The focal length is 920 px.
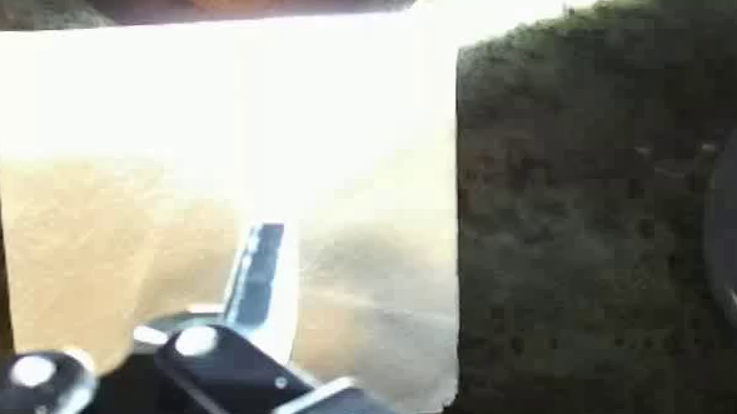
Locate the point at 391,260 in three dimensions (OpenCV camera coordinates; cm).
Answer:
(0.8, 2.0, 33.7)

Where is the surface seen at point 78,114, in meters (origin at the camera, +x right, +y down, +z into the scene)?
(-0.099, -0.032, 0.310)

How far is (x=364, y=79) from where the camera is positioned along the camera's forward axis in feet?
1.05

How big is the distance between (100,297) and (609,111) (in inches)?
7.71

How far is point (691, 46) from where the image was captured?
1.103 feet

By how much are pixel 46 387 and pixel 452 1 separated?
0.24 metres

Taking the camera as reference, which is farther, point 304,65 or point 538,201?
point 538,201

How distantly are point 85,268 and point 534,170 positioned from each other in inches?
6.51

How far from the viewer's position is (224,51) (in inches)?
12.28

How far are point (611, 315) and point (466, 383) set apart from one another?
0.204 ft

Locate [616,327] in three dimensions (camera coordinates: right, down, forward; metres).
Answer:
(0.096, 0.047, 0.362)

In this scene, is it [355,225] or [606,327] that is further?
[606,327]

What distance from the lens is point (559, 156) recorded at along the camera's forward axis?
13.39 inches

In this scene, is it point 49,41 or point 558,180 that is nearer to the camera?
point 49,41

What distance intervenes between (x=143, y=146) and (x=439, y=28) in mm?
111

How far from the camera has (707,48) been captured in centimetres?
33.7

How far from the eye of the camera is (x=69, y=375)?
0.11m

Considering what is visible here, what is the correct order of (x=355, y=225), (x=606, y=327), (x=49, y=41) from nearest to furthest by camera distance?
1. (x=49, y=41)
2. (x=355, y=225)
3. (x=606, y=327)

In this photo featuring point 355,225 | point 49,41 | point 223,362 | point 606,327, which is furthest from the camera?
point 606,327

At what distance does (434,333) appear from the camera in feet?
1.14

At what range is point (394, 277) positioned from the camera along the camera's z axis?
1.113ft

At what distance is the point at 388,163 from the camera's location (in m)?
0.33

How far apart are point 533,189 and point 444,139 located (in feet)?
0.13
